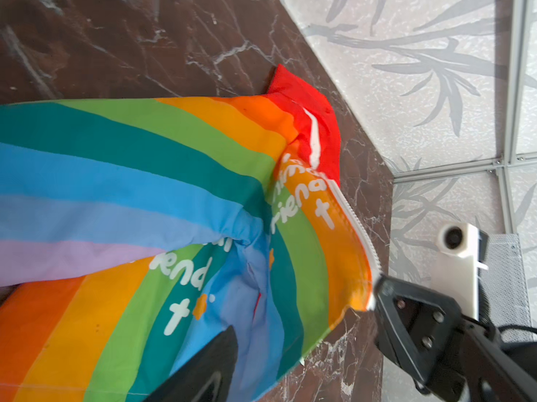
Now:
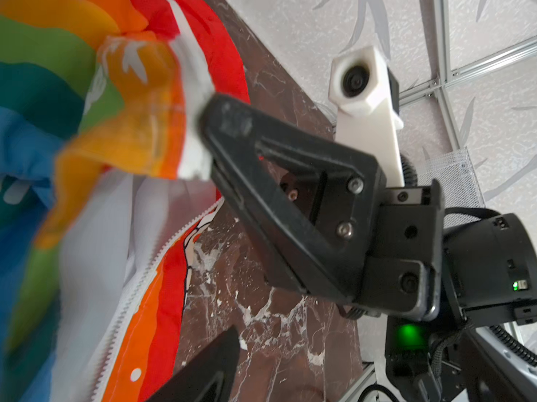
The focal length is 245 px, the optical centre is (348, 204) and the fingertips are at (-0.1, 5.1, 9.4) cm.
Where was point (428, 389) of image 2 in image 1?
out of view
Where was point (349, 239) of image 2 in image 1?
[428, 348]
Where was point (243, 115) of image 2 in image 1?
[390, 285]
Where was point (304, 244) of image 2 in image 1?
[405, 347]
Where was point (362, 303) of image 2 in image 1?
[429, 387]
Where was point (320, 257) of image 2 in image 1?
[412, 356]
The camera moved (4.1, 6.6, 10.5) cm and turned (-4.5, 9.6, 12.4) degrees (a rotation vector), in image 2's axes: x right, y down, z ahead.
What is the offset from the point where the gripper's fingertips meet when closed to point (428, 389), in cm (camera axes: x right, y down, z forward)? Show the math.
Same point in image 1: out of view, so can't triangulate
Depth ≈ 18.1 cm
Right of the camera ≈ 5.9 cm
Down from the camera ≈ 12.8 cm
Offset = (right, down, depth) − fingertips = (5.9, 12.8, 18.1) − (-0.1, 5.1, 9.4) = (6.0, 7.7, 8.7) cm
Is that point where the fingertips would close? no
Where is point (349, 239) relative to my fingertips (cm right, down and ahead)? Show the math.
Same point in image 1: (428, 348)
Lens distortion: small, but non-square pixels can throw off triangulation
Depth ≈ 10.4 cm
Right of the camera = (x − centre x) × depth / focal length = (349 − 348) × 10.4 / 245 = 0.0 cm
Down from the camera = (y − centre y) × depth / focal length = (239 − 204) × 10.4 / 245 = 1.5 cm
Offset = (right, down, depth) − fingertips = (0.0, 1.5, 10.4) − (-0.1, 5.1, 9.4) = (0.1, -3.6, 1.0) cm
Is that point where the fingertips would close? no
